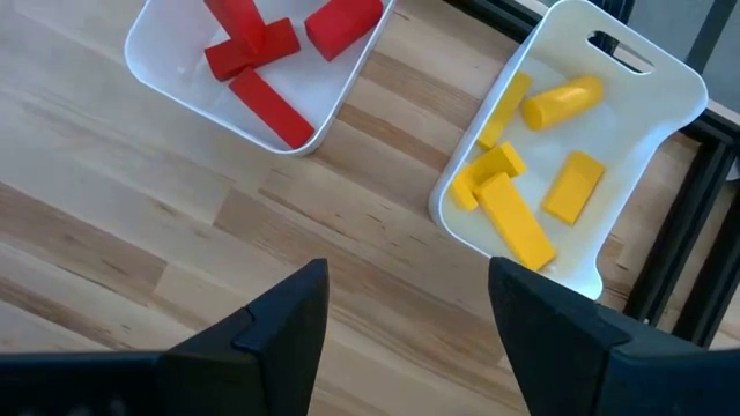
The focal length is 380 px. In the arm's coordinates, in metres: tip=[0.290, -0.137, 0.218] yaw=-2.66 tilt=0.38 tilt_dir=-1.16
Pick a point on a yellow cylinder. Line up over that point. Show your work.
Yellow cylinder: at (563, 102)
Spot straight below the gripper: (382, 234)
Error right in the picture: about 0.158 m
Error up in the picture: about 0.116 m
Picture right, in the arm's axes = (cos(yaw), sin(yaw)) = (cos(-2.66), sin(-2.66)) = (-0.886, -0.463)
Picture up, in the arm's axes = (-sin(yaw), cos(yaw)) = (0.463, -0.886)
Move = error right * picture right + error up * picture up = 0.158 * (-0.886, -0.463) + 0.116 * (0.463, -0.886) = (-0.086, -0.176) m
New position = tip + move = (0.290, -0.137) + (-0.086, -0.176) = (0.204, -0.313) m
Length of the move = sqrt((-0.086)^2 + (-0.176)^2) = 0.196 m
Lined up to begin with (within 0.02 m)? 0.196 >= 0.02, so no
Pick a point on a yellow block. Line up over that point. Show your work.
Yellow block: at (571, 190)
Spot straight below the gripper: (382, 234)
Error right in the picture: about 0.175 m
Error up in the picture: about 0.041 m
Picture right, in the arm's axes = (cos(yaw), sin(yaw)) = (cos(-2.66), sin(-2.66)) = (-0.886, -0.463)
Picture up, in the arm's axes = (-sin(yaw), cos(yaw)) = (0.463, -0.886)
Move = error right * picture right + error up * picture up = 0.175 * (-0.886, -0.463) + 0.041 * (0.463, -0.886) = (-0.136, -0.117) m
New position = tip + move = (0.290, -0.137) + (-0.136, -0.117) = (0.154, -0.254) m
Length of the move = sqrt((-0.136)^2 + (-0.117)^2) = 0.179 m
Lined up to begin with (within 0.02 m)? 0.179 >= 0.02, so no
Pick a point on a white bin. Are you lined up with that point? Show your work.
White bin: at (176, 29)
Spot straight below the gripper: (382, 234)
Error right in the picture: about -0.157 m
Error up in the picture: about 0.157 m
Picture right, in the arm's axes = (cos(yaw), sin(yaw)) = (cos(-2.66), sin(-2.66)) = (-0.886, -0.463)
Picture up, in the arm's axes = (-sin(yaw), cos(yaw)) = (0.463, -0.886)
Move = error right * picture right + error up * picture up = -0.157 * (-0.886, -0.463) + 0.157 * (0.463, -0.886) = (0.212, -0.066) m
New position = tip + move = (0.290, -0.137) + (0.212, -0.066) = (0.502, -0.203) m
Length of the move = sqrt(0.212^2 + (-0.066)^2) = 0.222 m
Lined up (within 0.02 m)? 0.222 >= 0.02, so no
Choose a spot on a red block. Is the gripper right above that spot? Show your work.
Red block: at (256, 93)
Spot straight below the gripper: (382, 234)
Error right in the picture: about -0.107 m
Error up in the picture: about 0.120 m
Picture right, in the arm's axes = (cos(yaw), sin(yaw)) = (cos(-2.66), sin(-2.66)) = (-0.886, -0.463)
Picture up, in the arm's axes = (-sin(yaw), cos(yaw)) = (0.463, -0.886)
Move = error right * picture right + error up * picture up = -0.107 * (-0.886, -0.463) + 0.120 * (0.463, -0.886) = (0.150, -0.057) m
New position = tip + move = (0.290, -0.137) + (0.150, -0.057) = (0.440, -0.194) m
Length of the move = sqrt(0.150^2 + (-0.057)^2) = 0.160 m
Lined up (within 0.02 m)? 0.160 >= 0.02, so no
